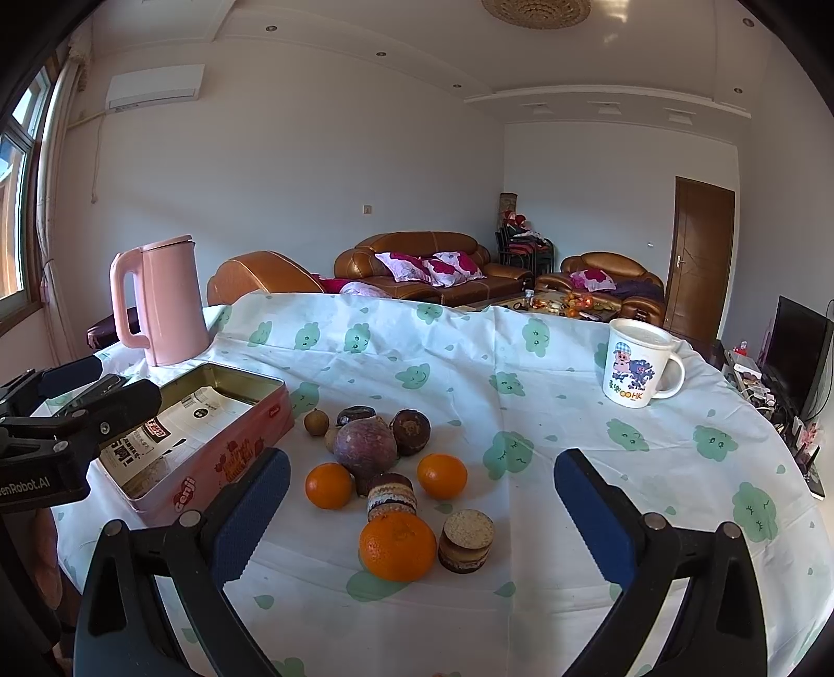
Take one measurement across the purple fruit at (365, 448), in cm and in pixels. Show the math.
True span ~ 4.7 cm
Edges: (343, 465), (391, 430)
Apparent span = sqrt((391 - 343)**2 + (465 - 430)**2) = 59 px
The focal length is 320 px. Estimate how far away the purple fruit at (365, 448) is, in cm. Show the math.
Depth = focal length * true span / apparent span = 320 * 4.7 / 59 = 25.5 cm
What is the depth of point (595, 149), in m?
3.184
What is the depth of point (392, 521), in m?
0.173
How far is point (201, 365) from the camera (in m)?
0.335
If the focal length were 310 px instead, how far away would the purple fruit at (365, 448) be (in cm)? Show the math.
Depth = focal length * true span / apparent span = 310 * 4.7 / 59 = 24.7 cm
